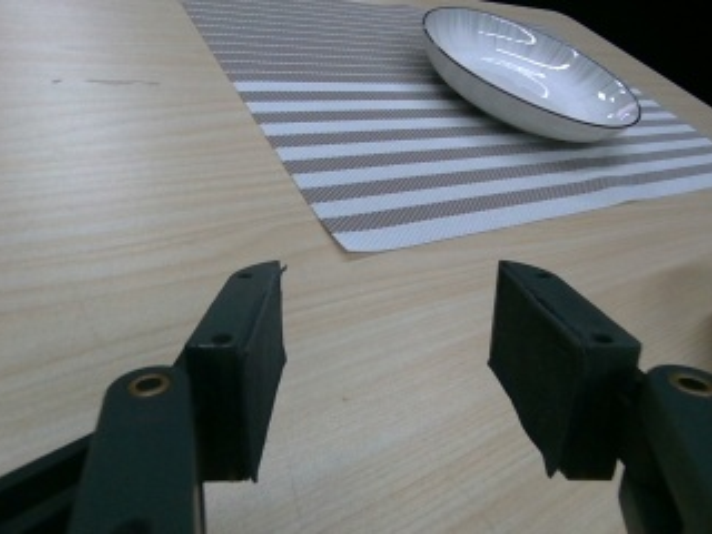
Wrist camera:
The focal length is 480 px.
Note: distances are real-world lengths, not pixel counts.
> Measure the straight-line distance from the spot at (397, 283) to the spot at (443, 223).
around 5.7 centimeters
> Measure the straight-line distance from the spot at (330, 110) to the spot at (457, 256).
around 13.0 centimeters
> Measure the straight-line distance from the spot at (668, 156) to the spot at (183, 216).
around 40.2 centimeters
> How far does the spot at (301, 192) lie from the point of view of this shot?
around 23.8 centimeters
> What's the depth to the spot at (457, 256)?
around 23.9 centimeters
> whether the spot at (668, 156) is farther from the viewer than the spot at (397, 283)
Yes or no?
yes
